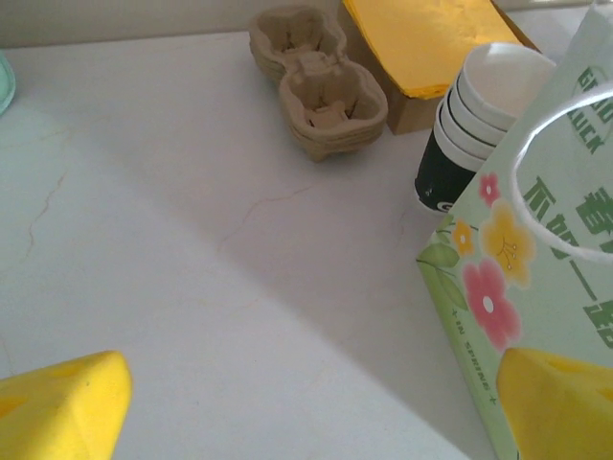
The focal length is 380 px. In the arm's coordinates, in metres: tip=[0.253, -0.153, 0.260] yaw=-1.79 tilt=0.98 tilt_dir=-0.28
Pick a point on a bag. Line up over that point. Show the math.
Bag: pixel (515, 265)
Spot straight below the gripper: (283, 425)
Offset right in the image ≈ 0.139 m
Offset up in the image ≈ 0.082 m
Image right, in the arm's axes = (cos(yaw), sin(yaw)) = (cos(-1.79), sin(-1.79)) = (-0.217, -0.976)
Image up, in the arm's axes = (-sin(yaw), cos(yaw)) = (0.976, -0.217)
Move = offset right · image right + offset up · image up = 0.139 · (-0.217, -0.976) + 0.082 · (0.976, -0.217) = (0.050, -0.153) m
New position = tip + move = (0.253, -0.153) + (0.050, -0.153) = (0.303, -0.306) m
Length of the move = √(0.050² + (-0.153)²) = 0.161 m
Lined up already (within 0.02 m)? 0.161 ≥ 0.02, so no
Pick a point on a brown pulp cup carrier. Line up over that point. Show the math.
Brown pulp cup carrier: pixel (332, 100)
Spot straight below the gripper: (283, 425)
Offset right in the image ≈ 0.045 m
Offset up in the image ≈ 0.331 m
Image right, in the arm's axes = (cos(yaw), sin(yaw)) = (cos(-1.79), sin(-1.79)) = (-0.217, -0.976)
Image up, in the arm's axes = (-sin(yaw), cos(yaw)) = (0.976, -0.217)
Move = offset right · image right + offset up · image up = 0.045 · (-0.217, -0.976) + 0.331 · (0.976, -0.217) = (0.313, -0.116) m
New position = tip + move = (0.253, -0.153) + (0.313, -0.116) = (0.566, -0.269) m
Length of the move = √(0.313² + (-0.116)²) = 0.334 m
Lined up already (within 0.02 m)? 0.334 ≥ 0.02, so no
